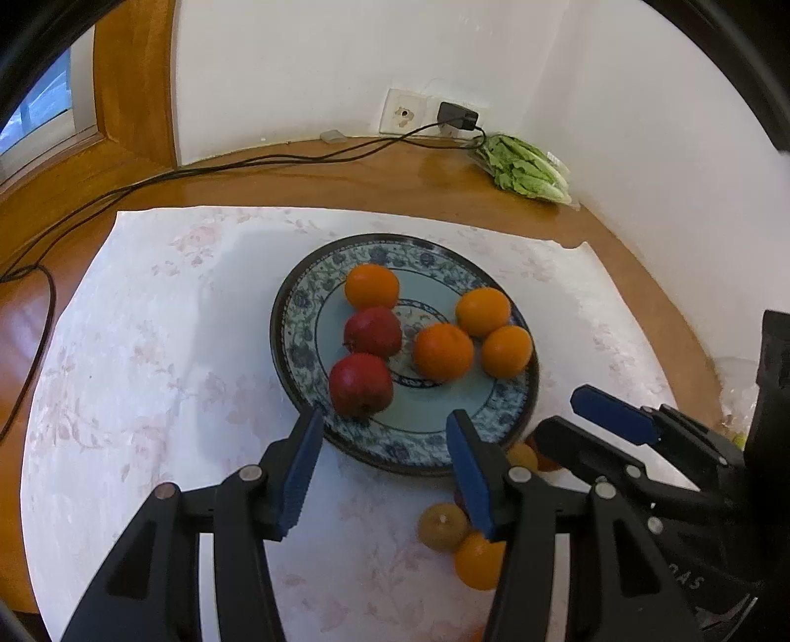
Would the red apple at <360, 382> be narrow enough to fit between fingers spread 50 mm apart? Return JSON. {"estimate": true}
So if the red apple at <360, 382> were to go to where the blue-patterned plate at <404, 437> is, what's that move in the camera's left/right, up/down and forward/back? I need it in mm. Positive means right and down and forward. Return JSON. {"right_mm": 22, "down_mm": 33, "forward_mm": 17}
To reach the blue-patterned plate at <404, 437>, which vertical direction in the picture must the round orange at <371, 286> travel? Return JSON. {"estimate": "down"}
